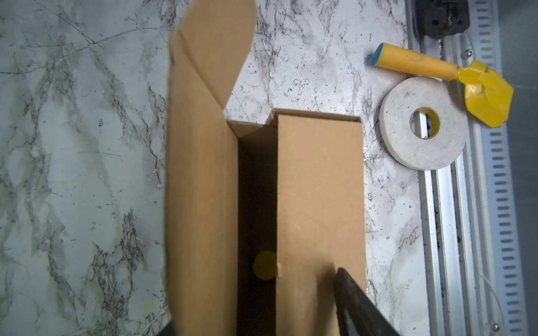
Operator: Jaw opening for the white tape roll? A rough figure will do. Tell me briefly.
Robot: About 11 cm across.
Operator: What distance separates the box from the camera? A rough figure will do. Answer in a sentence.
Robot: The camera is 9 cm from the box.
